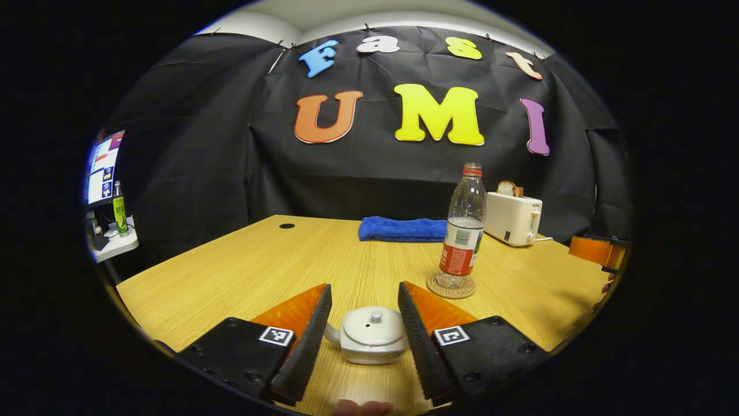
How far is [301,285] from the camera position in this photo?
251mm

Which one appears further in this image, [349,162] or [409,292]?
[349,162]

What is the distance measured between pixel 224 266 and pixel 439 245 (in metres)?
0.498

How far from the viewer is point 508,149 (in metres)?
0.510

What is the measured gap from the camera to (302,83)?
2.039 feet

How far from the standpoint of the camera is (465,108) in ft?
1.701

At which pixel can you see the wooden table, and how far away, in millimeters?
(260, 266), 282 millimeters

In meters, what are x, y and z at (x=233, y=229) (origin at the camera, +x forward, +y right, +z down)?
(0.602, -0.562, 0.090)

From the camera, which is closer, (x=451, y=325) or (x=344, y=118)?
(x=451, y=325)

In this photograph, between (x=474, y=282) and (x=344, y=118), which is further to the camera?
(x=344, y=118)

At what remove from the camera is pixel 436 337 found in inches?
2.42

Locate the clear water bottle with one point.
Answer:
(462, 228)

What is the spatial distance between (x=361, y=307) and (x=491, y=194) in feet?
1.884

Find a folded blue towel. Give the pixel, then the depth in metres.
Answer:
[401,230], 0.493 metres

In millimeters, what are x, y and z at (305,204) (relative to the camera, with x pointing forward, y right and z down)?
(673, -246, -25)

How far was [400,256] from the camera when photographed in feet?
1.254

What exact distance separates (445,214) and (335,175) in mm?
424

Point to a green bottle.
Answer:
(120, 208)

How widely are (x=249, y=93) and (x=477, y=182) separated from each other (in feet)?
3.234

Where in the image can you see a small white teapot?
[372,334]

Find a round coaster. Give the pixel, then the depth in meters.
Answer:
(452, 293), 0.238 meters

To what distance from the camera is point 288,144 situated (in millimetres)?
639

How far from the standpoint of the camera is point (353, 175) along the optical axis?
617 millimetres
